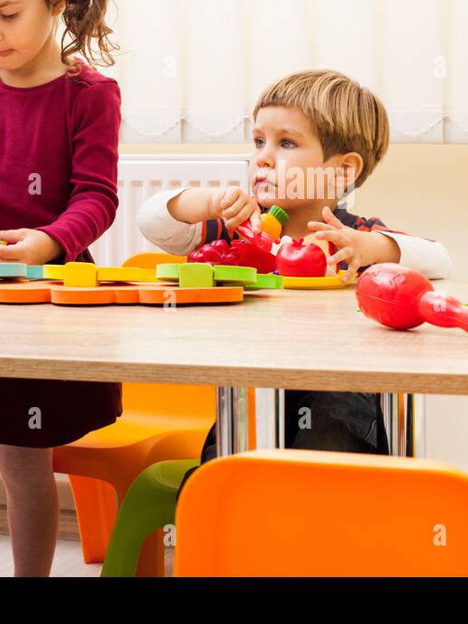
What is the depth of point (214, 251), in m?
1.348
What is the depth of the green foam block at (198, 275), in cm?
121.6
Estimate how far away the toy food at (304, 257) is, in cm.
143.8
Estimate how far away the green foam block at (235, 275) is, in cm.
123.7
